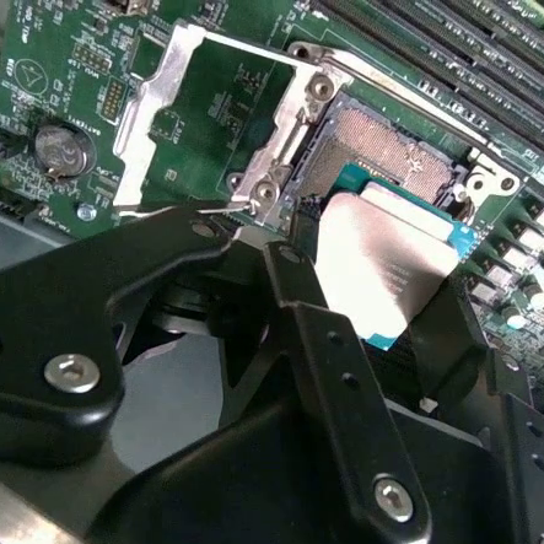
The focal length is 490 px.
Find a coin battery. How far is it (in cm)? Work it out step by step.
Location: (58, 147)
Edge pixels: (32, 151), (95, 151)
Span in pixels = 95 - 32 = 63 px
Real span ~ 2.4 cm
Depth = focal length * real span / span in pixels = 490 * 2.4 / 63 = 18.7 cm
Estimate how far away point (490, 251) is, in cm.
21.2
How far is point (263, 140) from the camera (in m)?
0.19
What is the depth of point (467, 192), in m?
0.19
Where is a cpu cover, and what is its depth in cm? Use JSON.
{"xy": [181, 111], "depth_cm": 18.5}
